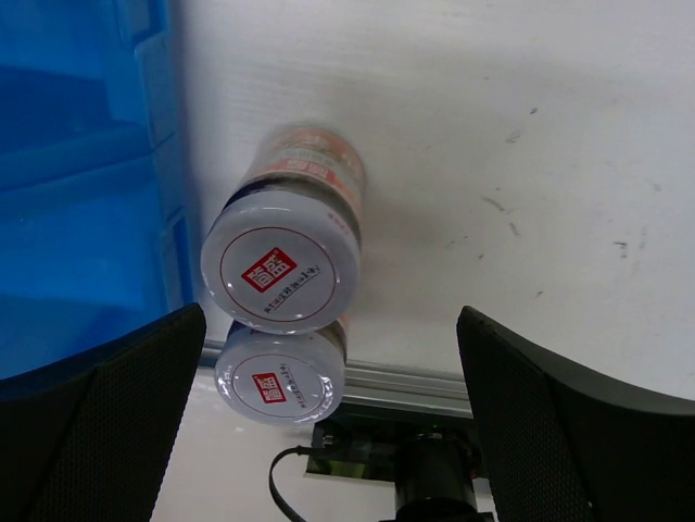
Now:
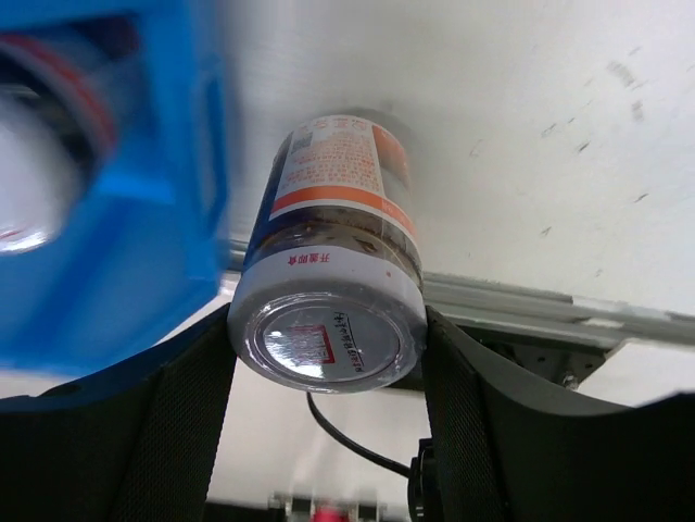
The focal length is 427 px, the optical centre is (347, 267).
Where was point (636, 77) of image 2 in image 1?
[506, 205]
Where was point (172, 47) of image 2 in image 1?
[144, 207]
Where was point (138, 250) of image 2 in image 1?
hidden
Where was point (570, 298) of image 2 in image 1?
hidden
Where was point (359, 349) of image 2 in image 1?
moved
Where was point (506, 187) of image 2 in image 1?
[427, 289]
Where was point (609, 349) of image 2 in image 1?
hidden
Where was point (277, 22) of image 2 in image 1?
[231, 177]
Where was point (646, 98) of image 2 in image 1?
[518, 219]
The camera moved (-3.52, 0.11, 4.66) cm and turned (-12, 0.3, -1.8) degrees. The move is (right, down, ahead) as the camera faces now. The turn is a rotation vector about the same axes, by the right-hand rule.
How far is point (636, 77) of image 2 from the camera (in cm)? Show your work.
Same point in image 1: (506, 205)
Lens distortion: small
Corrected for the turn = (506, 205) rotated by (12, -0.3, 1.8) degrees = (515, 115)
Shift in x = 515 - 636 = -121 px
Pixels from centre = 515 - 347 = 168 px
Depth = (focal length * move right - pixels from centre * move ahead) / shift = (427 * (-3.52) - 168 * 4.66) / (-121) = (-1503.04 - 782.88) / (-121) = -2285.92 / (-121) = 18.9 cm
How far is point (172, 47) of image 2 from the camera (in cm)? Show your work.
Same point in image 1: (144, 207)
Lens distortion: small
Corrected for the turn = (144, 207) rotated by (12, -0.3, 1.8) degrees = (133, 104)
Shift in y = 104 - 47 = 57 px
Pixels from centre = 104 - 267 = -163 px
Depth = (focal length * move down - pixels from centre * move ahead) / shift = (427 * 0.11 - (-163) * 4.66) / 57 = (46.97 - (-759.58)) / 57 = 806.55 / 57 = 14.1 cm
